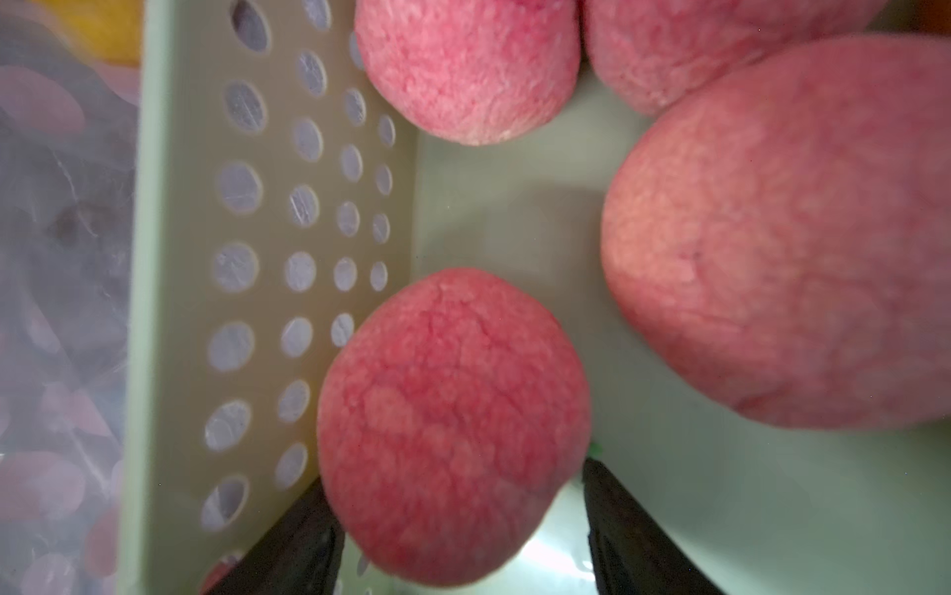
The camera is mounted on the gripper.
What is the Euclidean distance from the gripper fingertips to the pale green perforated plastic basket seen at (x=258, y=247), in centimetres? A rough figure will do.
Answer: About 8 centimetres.
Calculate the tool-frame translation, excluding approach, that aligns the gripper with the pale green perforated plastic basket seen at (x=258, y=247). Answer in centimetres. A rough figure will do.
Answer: Left: 5 centimetres, then up: 6 centimetres.
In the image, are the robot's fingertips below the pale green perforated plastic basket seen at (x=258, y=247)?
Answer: Yes.
